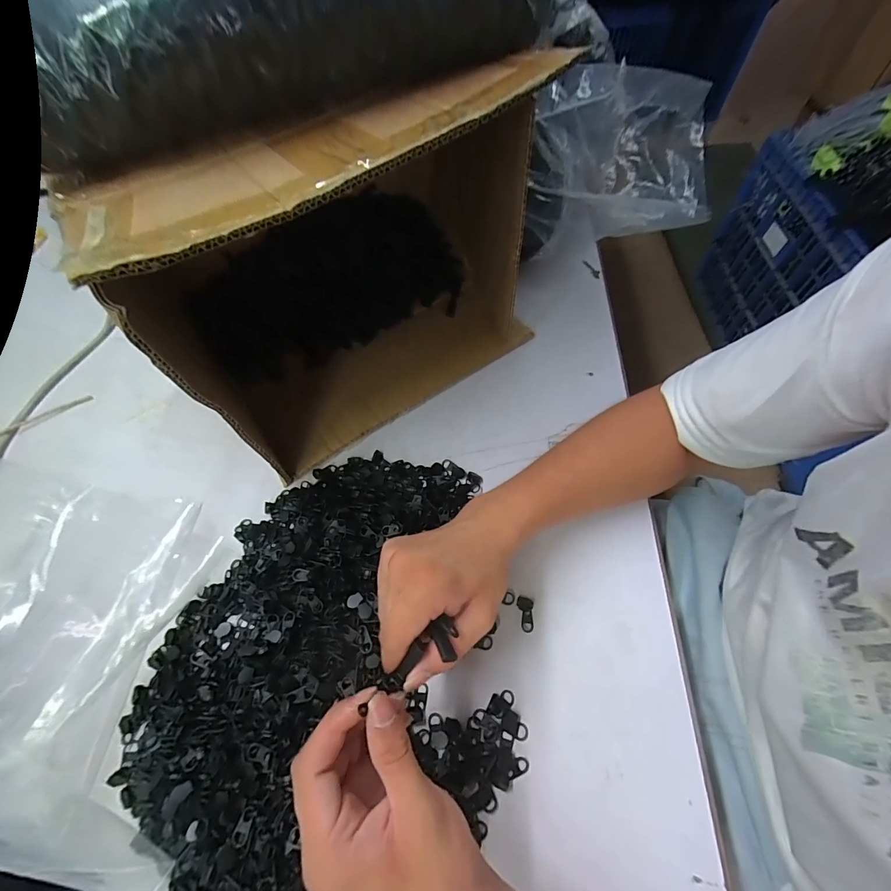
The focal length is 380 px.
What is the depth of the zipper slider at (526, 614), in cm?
31.6
